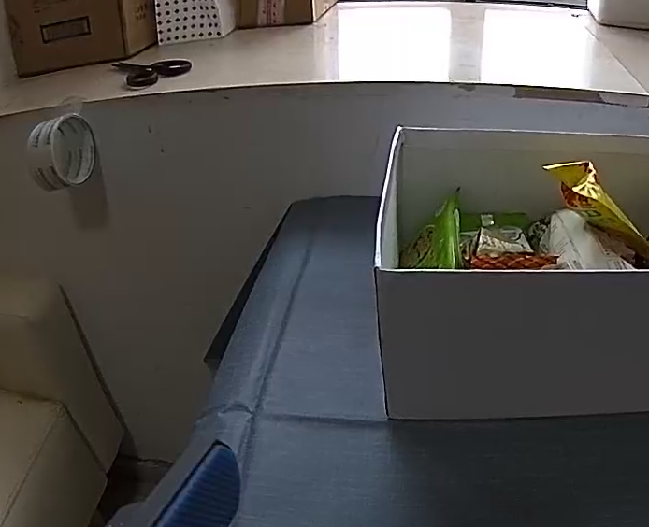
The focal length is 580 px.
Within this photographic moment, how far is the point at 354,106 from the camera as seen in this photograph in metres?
0.570

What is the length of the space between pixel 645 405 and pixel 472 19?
68.5cm

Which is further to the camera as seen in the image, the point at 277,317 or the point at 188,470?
the point at 277,317

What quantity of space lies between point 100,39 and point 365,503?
0.749 m

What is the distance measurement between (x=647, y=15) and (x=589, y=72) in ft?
1.126

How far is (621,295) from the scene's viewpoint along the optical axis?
0.284 metres

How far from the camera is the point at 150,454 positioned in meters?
1.007

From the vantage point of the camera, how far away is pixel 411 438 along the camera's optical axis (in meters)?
0.352

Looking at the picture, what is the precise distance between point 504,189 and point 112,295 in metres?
0.570

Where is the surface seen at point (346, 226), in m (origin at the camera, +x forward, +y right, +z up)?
(0.576, 0.022, 0.037)

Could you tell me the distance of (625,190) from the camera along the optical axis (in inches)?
17.73

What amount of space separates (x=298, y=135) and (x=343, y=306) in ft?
0.709

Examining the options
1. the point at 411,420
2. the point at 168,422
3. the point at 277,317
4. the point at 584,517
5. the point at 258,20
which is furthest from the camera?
the point at 168,422

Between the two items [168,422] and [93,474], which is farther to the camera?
[168,422]

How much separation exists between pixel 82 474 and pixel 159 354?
0.801 ft

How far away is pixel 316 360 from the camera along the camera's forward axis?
0.423 m

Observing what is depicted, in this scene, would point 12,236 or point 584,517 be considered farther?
point 12,236

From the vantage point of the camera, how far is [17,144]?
67.8cm

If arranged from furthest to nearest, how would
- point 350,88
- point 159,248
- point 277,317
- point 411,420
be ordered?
point 159,248 → point 350,88 → point 277,317 → point 411,420

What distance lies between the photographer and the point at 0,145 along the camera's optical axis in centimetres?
68.4

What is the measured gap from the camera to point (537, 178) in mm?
463

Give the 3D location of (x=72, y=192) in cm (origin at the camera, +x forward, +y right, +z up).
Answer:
(70.2, -33.6, 9.0)

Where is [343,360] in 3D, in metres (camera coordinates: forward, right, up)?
(0.419, 0.013, -0.071)
